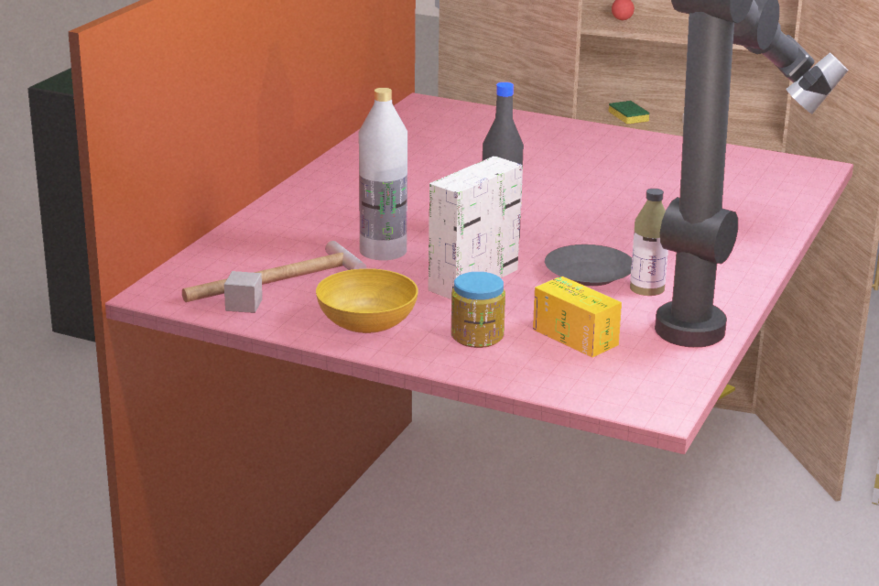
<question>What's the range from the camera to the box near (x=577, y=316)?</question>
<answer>2.62 m.</answer>
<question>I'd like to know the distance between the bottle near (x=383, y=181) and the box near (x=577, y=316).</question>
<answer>0.48 m.</answer>
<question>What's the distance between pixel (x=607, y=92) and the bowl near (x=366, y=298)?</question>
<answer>1.61 m.</answer>
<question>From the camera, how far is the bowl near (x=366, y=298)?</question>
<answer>2.77 m.</answer>
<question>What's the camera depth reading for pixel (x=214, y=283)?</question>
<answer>2.79 m.</answer>
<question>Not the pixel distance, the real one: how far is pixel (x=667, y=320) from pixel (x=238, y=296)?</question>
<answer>0.72 m.</answer>
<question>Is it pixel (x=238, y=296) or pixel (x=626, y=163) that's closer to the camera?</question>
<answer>Pixel (x=238, y=296).</answer>
